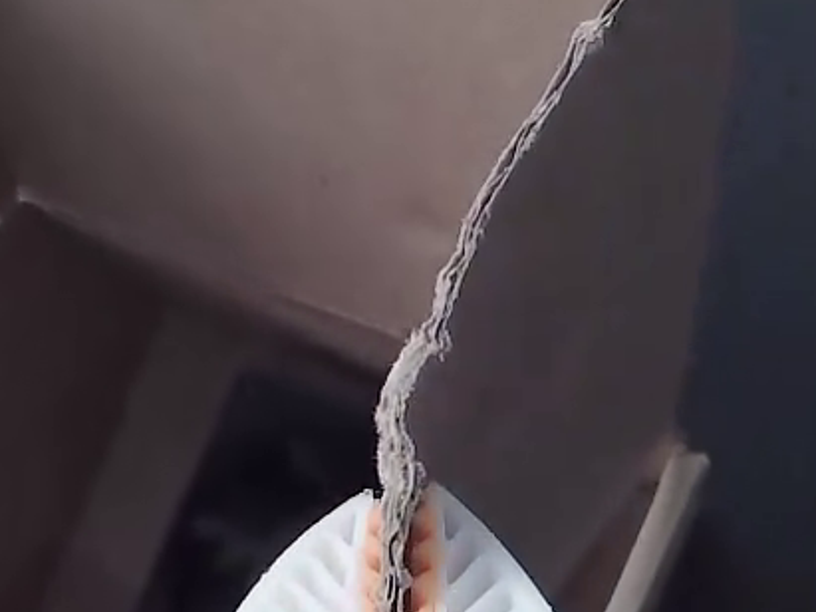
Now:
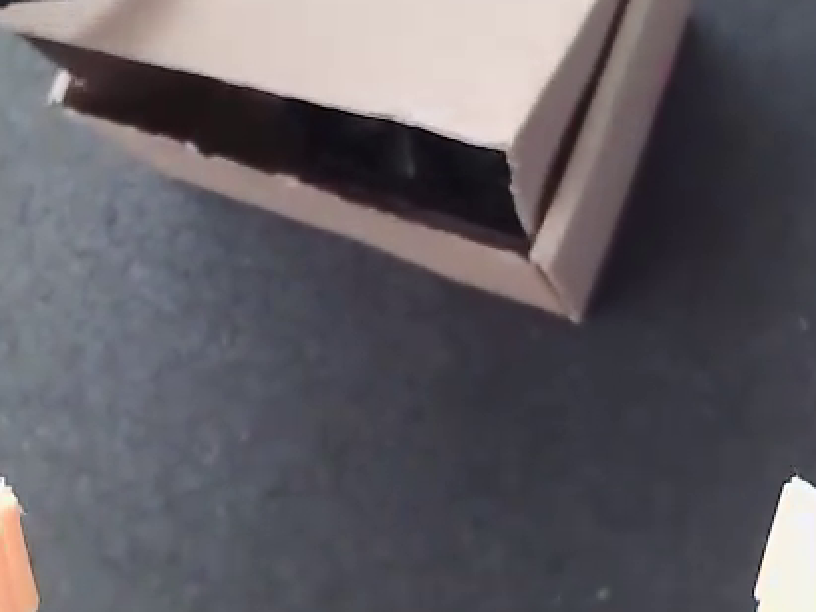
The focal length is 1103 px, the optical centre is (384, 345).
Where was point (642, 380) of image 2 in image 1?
out of view
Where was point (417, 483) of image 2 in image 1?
out of view
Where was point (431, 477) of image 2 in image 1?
out of view
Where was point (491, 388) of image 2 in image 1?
out of view
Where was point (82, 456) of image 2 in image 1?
out of view
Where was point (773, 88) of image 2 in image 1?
out of view
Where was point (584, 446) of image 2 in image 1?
out of view
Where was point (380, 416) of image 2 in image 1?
out of view
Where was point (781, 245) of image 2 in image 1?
out of view
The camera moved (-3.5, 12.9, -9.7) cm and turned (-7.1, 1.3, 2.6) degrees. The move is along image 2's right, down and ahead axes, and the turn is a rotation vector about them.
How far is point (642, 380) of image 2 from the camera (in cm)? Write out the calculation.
Same point in image 1: out of view, so can't triangulate
Depth ≈ 36.3 cm
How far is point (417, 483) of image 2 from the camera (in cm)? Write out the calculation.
Same point in image 1: out of view, so can't triangulate
Depth ≈ 37.9 cm
